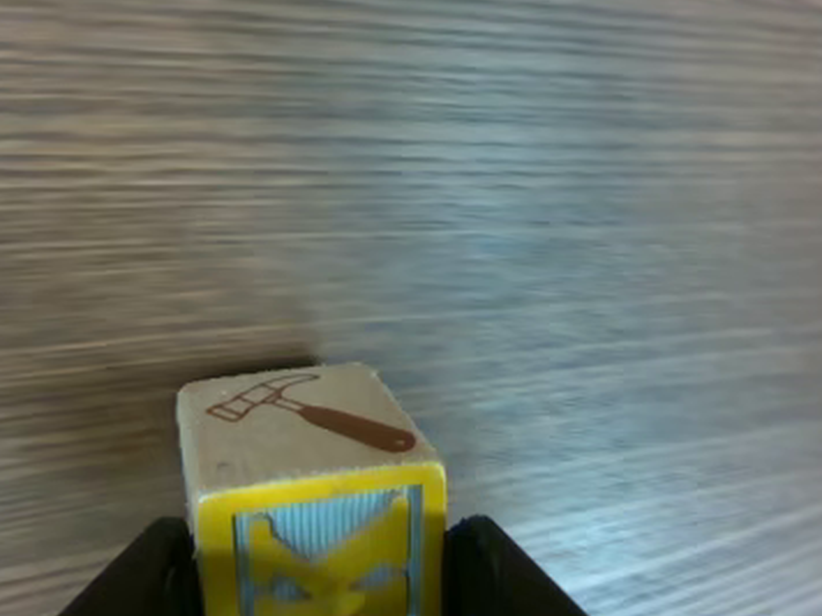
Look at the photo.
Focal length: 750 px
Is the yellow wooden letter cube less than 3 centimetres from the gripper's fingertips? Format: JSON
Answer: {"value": true}
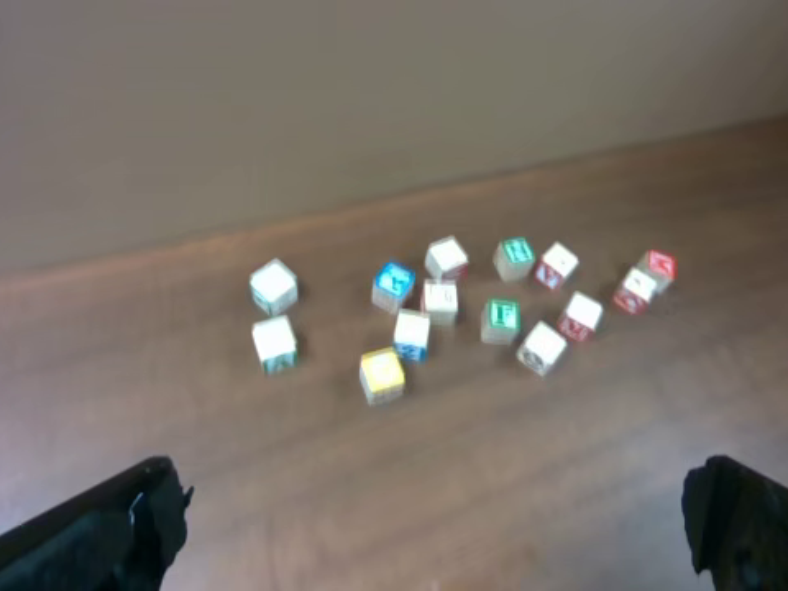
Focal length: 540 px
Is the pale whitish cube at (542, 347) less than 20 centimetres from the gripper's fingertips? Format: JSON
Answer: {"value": false}
